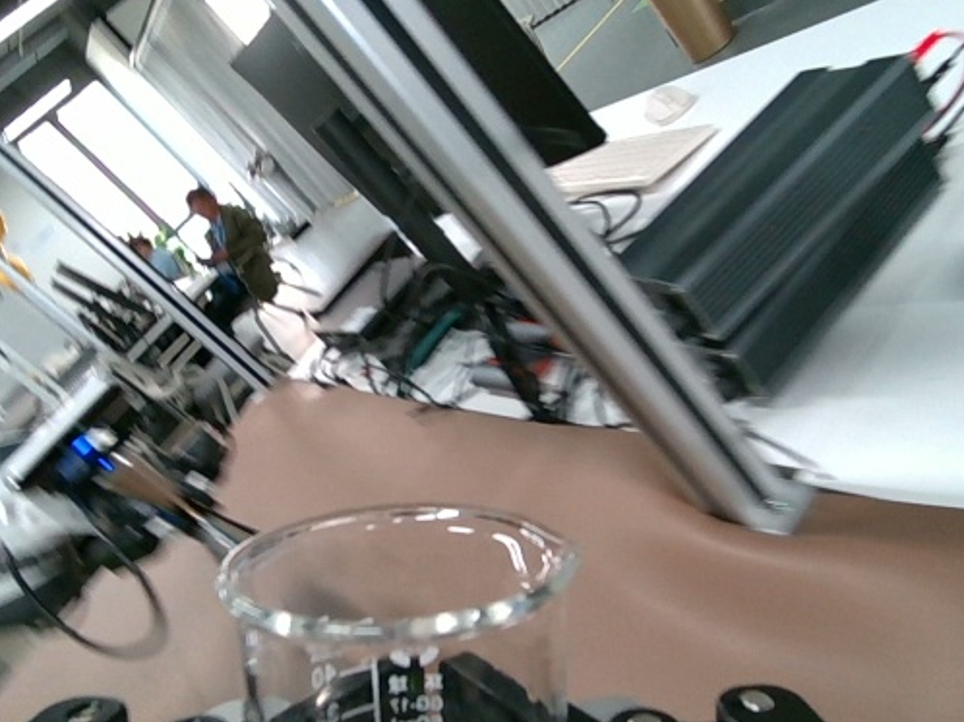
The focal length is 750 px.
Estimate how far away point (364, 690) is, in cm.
9.9
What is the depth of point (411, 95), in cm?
32.4
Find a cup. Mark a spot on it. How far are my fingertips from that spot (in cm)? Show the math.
Where the fingertips would meet: pixel (437, 653), depth ≈ 16.4 cm
Cup: pixel (401, 628), depth ≈ 9.9 cm
Ahead = object depth - fingertip depth = 9.9 - 16.4 = -6.5 cm
Right of the fingertips ≈ 0.0 cm
Down from the fingertips ≈ -2.7 cm
Straight-line distance = √(ahead² + right² + down²) = √((-6.5)² + 0.0² + (-2.7)²) = 7.0 cm
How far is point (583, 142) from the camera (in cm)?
76.7
